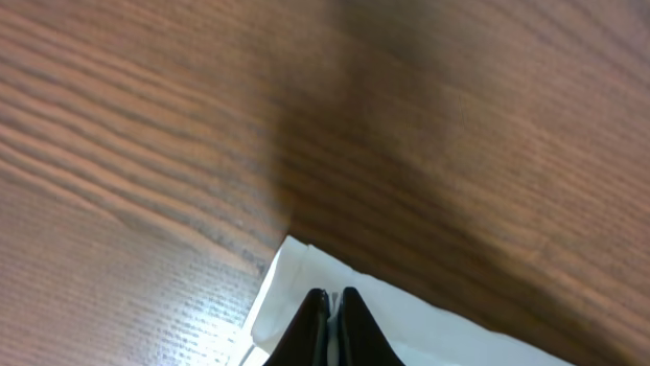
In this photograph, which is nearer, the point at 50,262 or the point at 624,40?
the point at 50,262

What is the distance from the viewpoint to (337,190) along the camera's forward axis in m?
0.189

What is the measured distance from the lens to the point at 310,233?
0.614ft

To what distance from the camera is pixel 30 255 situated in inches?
6.74

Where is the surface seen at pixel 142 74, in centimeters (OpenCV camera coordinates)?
(-9.6, -5.7, 17.9)

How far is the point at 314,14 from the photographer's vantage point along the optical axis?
7.47 inches

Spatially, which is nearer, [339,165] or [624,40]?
[339,165]

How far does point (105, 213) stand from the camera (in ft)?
0.576

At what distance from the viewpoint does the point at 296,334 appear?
6.8 cm

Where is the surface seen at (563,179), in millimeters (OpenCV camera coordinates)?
(146, -2, 205)

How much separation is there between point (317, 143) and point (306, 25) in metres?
0.066

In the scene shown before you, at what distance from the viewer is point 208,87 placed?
0.183 metres

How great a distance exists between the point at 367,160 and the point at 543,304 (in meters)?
0.139

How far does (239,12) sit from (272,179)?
0.306 ft

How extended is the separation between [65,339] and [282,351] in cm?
17.5

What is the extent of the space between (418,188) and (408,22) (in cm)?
9.6

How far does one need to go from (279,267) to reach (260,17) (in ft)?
0.450

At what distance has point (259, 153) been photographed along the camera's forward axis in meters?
0.185

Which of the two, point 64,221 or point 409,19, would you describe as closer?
point 64,221

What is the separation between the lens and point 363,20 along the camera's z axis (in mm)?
193

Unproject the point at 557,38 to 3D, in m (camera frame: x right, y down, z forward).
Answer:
(0.143, -0.089, 0.206)
